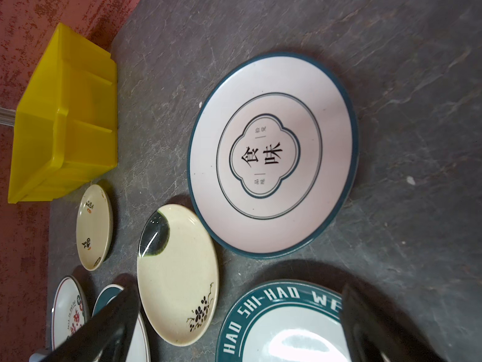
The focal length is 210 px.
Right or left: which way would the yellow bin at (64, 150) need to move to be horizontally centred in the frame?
right
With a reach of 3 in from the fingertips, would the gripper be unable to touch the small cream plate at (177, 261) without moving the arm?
yes
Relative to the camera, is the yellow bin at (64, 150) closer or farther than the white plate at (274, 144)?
farther
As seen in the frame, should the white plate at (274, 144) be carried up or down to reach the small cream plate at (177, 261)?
down
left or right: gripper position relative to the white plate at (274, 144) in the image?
left
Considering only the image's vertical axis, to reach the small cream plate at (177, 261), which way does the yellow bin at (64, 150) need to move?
down
